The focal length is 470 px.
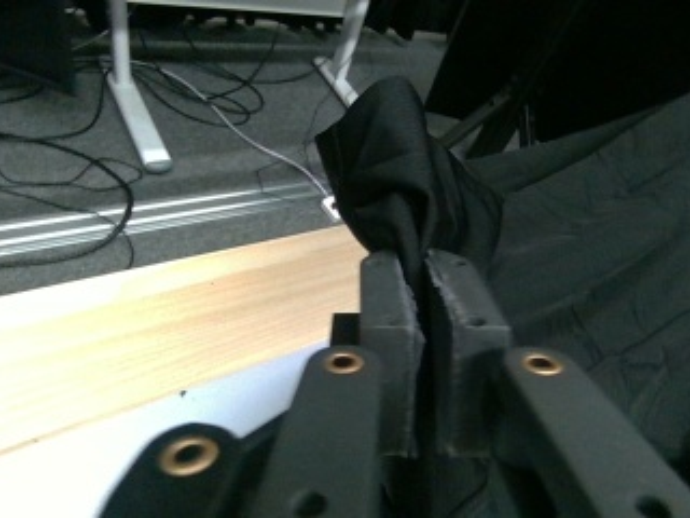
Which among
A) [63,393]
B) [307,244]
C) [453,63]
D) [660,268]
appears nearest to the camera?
[660,268]

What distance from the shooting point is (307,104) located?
167.7 centimetres

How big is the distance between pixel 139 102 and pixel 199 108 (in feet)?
0.577

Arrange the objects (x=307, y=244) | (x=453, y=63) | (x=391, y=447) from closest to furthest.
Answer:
(x=391, y=447) → (x=307, y=244) → (x=453, y=63)

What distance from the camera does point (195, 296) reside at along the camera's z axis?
303 mm

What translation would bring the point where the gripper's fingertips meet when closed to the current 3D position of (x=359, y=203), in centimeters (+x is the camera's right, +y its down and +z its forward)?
(-1.2, -2.4, 2.5)

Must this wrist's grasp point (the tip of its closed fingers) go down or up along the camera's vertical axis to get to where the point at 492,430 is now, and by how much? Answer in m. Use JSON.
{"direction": "down", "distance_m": 0.020}

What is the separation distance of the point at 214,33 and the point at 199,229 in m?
0.959

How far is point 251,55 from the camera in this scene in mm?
1761

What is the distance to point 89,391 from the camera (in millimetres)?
249

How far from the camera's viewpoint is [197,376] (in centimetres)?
27.1

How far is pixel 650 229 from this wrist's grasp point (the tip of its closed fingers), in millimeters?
167

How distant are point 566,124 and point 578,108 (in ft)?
0.202

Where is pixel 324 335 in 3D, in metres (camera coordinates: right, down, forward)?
(-0.013, 0.051, 0.311)

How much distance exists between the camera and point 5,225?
108.1 cm

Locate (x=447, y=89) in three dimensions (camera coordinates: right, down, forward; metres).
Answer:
(0.337, -0.555, 1.516)

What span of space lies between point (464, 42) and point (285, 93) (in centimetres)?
63.8

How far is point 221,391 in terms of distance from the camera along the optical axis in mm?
249

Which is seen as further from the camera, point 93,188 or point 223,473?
point 93,188

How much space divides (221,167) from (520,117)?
951 millimetres

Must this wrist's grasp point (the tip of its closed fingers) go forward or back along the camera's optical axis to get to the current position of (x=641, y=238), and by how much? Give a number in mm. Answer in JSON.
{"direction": "forward", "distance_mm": 99}

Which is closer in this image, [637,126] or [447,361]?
[447,361]

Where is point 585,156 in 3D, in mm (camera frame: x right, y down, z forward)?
(115, -49, 217)

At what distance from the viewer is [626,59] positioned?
117.4 cm

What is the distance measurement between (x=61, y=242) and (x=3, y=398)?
38.75 inches

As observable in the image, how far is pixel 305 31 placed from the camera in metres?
1.991

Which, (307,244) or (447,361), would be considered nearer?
(447,361)
